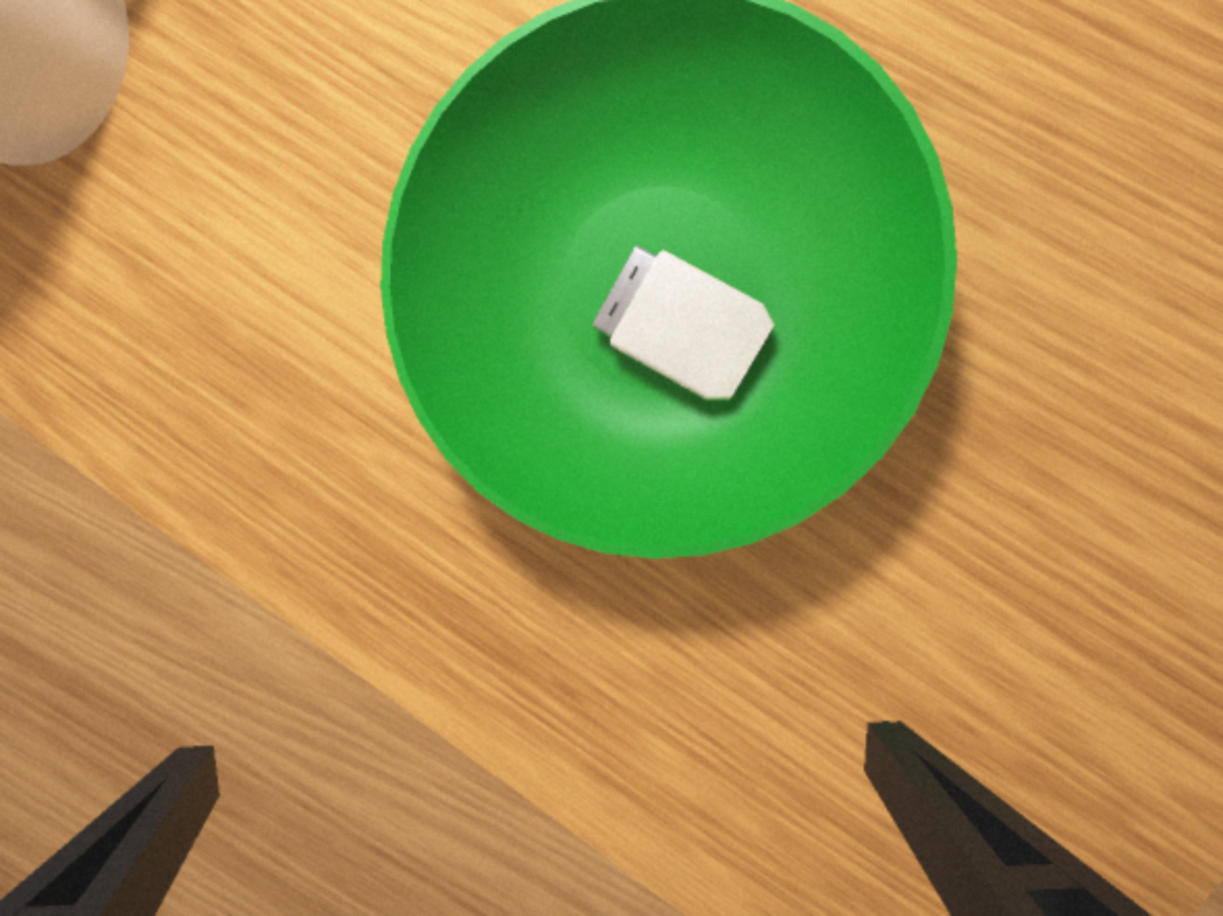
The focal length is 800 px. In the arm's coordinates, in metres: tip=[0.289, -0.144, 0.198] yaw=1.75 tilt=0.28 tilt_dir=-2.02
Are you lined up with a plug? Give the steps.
Plug: pixel (684, 322)
Going straight down, the gripper lands at: (646, 531)
Error right in the image ~ 0.014 m
Error up in the image ~ 0.068 m
Image right, in the arm's axes = (cos(yaw), sin(yaw)) = (cos(1.75), sin(1.75)) = (-0.178, 0.984)
Image up, in the arm's axes = (-sin(yaw), cos(yaw)) = (-0.984, -0.178)
Move = error right * image right + error up * image up = 0.014 * (-0.178, 0.984) + 0.068 * (-0.984, -0.178) = (-0.069, 0.002) m
Target = tip + move = (0.289, -0.144) + (-0.069, 0.002) = (0.220, -0.142) m
Distance to move = sqrt((-0.069)**2 + 0.002**2) = 0.069 m
Lined up (within 0.02 m)? 0.069 >= 0.02, so no
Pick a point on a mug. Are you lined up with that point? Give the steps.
Mug: pixel (5, 36)
Going straight down, the gripper lands at: (646, 531)
Error right in the image ~ -0.190 m
Error up in the image ~ 0.161 m
Image right, in the arm's axes = (cos(yaw), sin(yaw)) = (cos(1.75), sin(1.75)) = (-0.178, 0.984)
Image up, in the arm's axes = (-sin(yaw), cos(yaw)) = (-0.984, -0.178)
Move = error right * image right + error up * image up = -0.190 * (-0.178, 0.984) + 0.161 * (-0.984, -0.178) = (-0.125, -0.216) m
Target = tip + move = (0.289, -0.144) + (-0.125, -0.216) = (0.164, -0.360) m
Distance to move = sqrt((-0.125)**2 + (-0.216)**2) = 0.250 m
Lined up (within 0.02 m)? 0.250 >= 0.02, so no
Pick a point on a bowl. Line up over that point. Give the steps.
Bowl: pixel (709, 181)
Going straight down, the gripper lands at: (646, 531)
Error right in the image ~ 0.022 m
Error up in the image ~ 0.113 m
Image right, in the arm's axes = (cos(yaw), sin(yaw)) = (cos(1.75), sin(1.75)) = (-0.178, 0.984)
Image up, in the arm's axes = (-sin(yaw), cos(yaw)) = (-0.984, -0.178)
Move = error right * image right + error up * image up = 0.022 * (-0.178, 0.984) + 0.113 * (-0.984, -0.178) = (-0.115, 0.002) m
Target = tip + move = (0.289, -0.144) + (-0.115, 0.002) = (0.174, -0.142) m
Distance to move = sqrt((-0.115)**2 + 0.002**2) = 0.115 m
Lined up before moving (within 0.02 m)? 0.115 >= 0.02, so no
